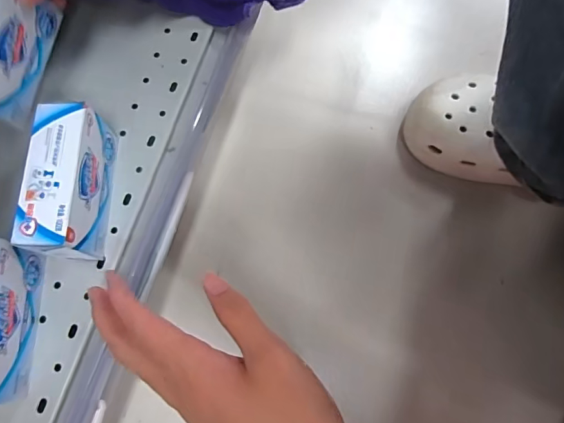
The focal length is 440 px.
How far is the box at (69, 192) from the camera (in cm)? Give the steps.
Edge pixels: (82, 103), (55, 255)
True span ≈ 10.8 cm
Span in the image = √((82 − 55)² + (255 − 103)²) = 154 px
Distance from the camera = focal length × true span ÷ span in the image = 440 × 10.8 ÷ 154 = 30.9 cm
